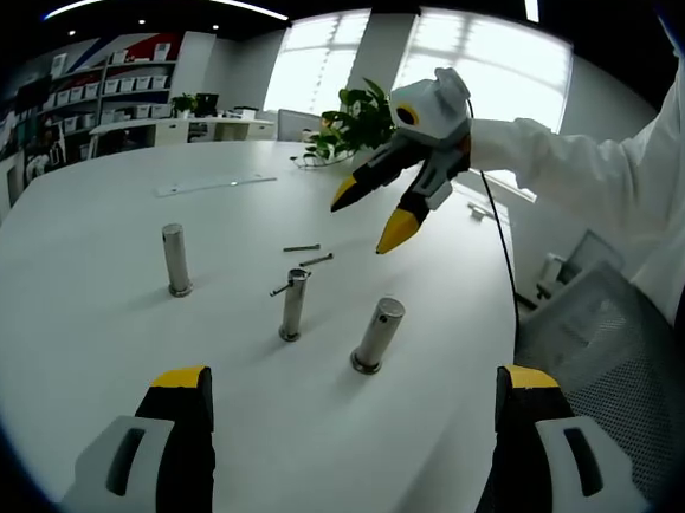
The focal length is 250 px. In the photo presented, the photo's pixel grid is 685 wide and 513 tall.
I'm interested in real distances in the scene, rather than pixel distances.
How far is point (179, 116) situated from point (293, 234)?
3340mm

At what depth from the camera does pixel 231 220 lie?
34.3cm

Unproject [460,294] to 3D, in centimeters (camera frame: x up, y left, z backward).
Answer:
(-5.4, -16.8, -32.6)

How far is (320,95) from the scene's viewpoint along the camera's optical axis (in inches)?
114.91

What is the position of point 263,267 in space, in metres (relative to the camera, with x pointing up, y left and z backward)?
(-0.012, 0.088, -0.269)

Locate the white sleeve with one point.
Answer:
(618, 162)

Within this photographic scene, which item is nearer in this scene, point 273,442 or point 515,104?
point 273,442

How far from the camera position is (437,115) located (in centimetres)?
19.5

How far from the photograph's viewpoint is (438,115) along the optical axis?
0.641ft

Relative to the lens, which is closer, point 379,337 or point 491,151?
point 379,337

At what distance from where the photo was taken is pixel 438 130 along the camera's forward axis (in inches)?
8.06

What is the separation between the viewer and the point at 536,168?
0.696 ft

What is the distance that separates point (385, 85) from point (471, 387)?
2.929 metres

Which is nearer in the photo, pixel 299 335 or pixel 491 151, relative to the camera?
pixel 299 335

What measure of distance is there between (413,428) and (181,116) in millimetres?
3599

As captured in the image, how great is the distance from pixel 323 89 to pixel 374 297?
349.6 centimetres

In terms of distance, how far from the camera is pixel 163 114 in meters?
3.350

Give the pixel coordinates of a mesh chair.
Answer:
(594, 341)

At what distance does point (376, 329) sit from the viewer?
163 mm
